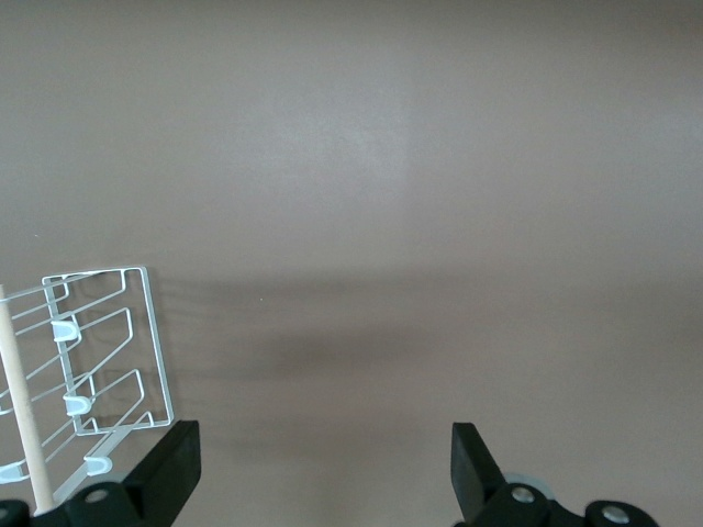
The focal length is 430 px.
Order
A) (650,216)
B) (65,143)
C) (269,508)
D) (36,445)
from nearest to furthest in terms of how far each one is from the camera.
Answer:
1. (36,445)
2. (65,143)
3. (650,216)
4. (269,508)

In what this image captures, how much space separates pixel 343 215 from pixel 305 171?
0.075m

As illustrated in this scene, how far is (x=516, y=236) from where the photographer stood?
0.583m

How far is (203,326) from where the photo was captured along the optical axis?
0.587m

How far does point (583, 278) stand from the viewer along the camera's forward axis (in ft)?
1.955

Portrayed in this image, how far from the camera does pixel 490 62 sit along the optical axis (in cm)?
54.5

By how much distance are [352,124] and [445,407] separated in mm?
419

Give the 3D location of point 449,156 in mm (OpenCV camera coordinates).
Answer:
(126, -148, 563)

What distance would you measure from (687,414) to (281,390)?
607 mm

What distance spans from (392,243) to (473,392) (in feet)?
0.821

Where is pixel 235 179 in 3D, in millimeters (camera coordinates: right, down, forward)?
(-156, -117, 558)

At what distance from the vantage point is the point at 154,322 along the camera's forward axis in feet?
1.910

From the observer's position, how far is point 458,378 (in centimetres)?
61.3

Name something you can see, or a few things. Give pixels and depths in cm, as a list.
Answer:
- dowel (24,407): 41.9 cm
- rack (104,351): 58.7 cm

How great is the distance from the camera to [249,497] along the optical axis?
24.89 inches

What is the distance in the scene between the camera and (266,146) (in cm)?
55.2

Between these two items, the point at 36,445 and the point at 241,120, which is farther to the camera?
the point at 241,120

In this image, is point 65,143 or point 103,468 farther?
point 65,143
